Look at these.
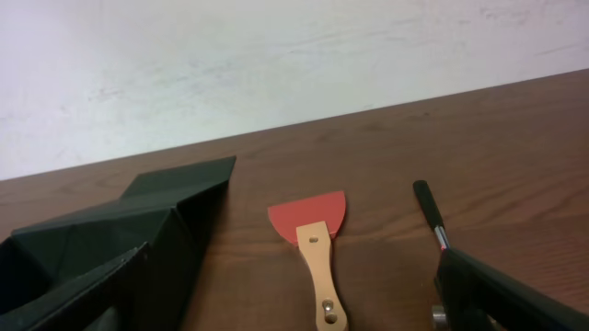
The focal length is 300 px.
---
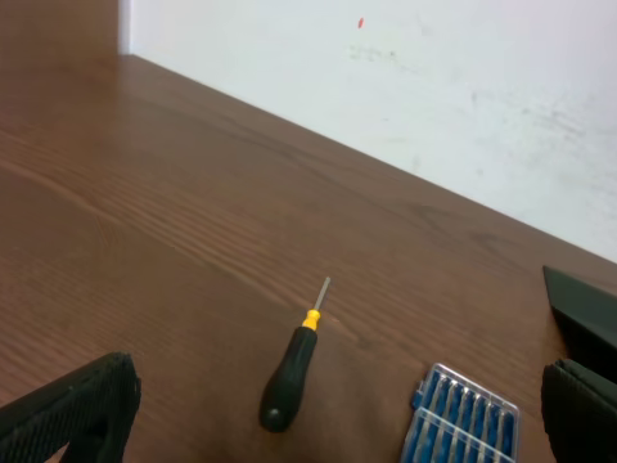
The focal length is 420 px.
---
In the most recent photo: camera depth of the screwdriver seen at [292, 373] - 26.9 cm
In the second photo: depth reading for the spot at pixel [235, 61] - 63.2 cm
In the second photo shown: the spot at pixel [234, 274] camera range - 35.6 cm
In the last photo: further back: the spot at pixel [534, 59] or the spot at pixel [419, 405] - the spot at pixel [534, 59]
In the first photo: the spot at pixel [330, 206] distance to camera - 36.0 cm
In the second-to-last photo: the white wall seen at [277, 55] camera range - 54.1 cm
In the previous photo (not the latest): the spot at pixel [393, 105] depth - 59.1 cm
